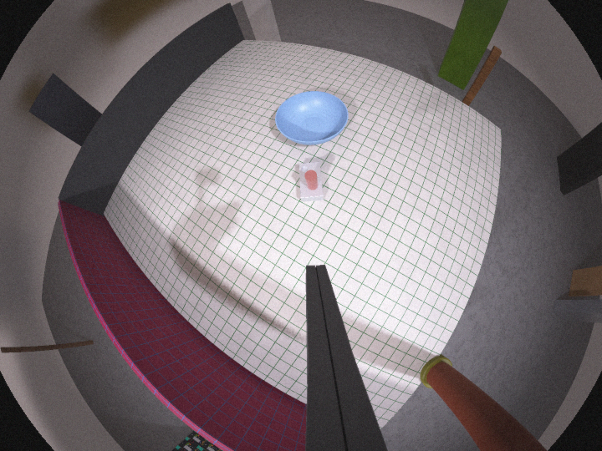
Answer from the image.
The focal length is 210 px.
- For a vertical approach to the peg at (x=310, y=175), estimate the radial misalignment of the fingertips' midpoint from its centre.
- 205 mm.
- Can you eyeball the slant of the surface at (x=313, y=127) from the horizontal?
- 0°.
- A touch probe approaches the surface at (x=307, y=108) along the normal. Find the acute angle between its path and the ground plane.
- 50°.
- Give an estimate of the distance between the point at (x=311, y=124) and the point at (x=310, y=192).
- 227 mm.
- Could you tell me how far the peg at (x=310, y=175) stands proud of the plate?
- 52 mm.
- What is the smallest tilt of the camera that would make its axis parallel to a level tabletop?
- 75°.
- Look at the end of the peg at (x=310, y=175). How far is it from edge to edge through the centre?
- 26 mm.
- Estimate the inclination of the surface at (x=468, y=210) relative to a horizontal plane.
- 0°.
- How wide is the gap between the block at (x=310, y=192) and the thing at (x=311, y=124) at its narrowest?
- 46 mm.
